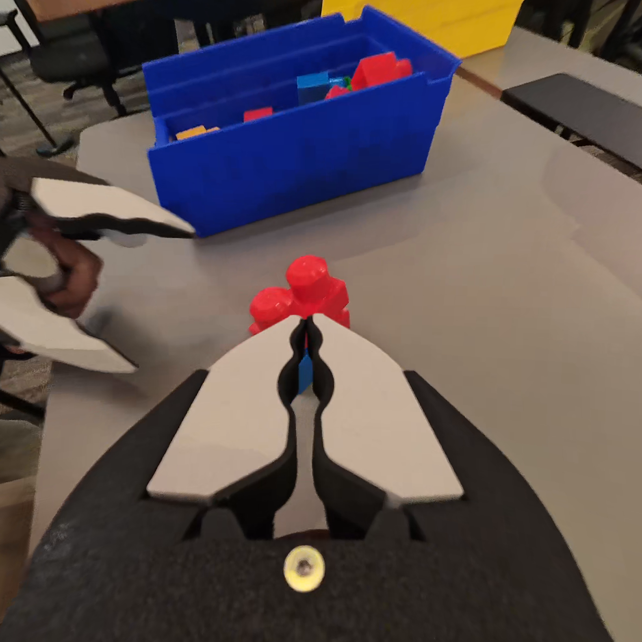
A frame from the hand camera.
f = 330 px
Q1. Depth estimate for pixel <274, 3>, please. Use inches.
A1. Looks like 23.0 inches.

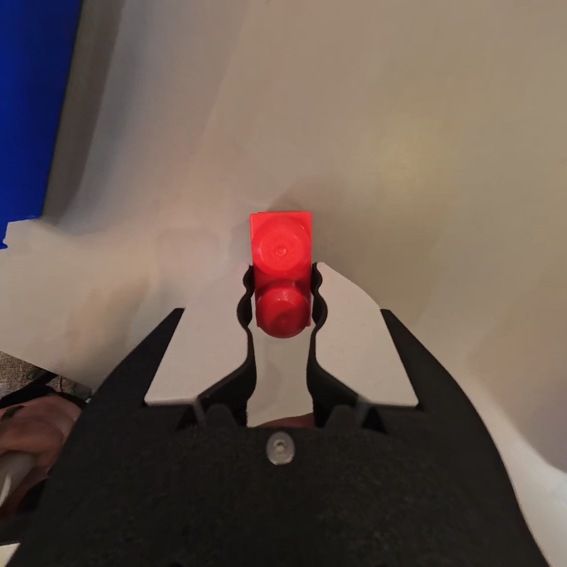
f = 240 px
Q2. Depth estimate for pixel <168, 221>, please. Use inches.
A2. Looks like 7.4 inches.

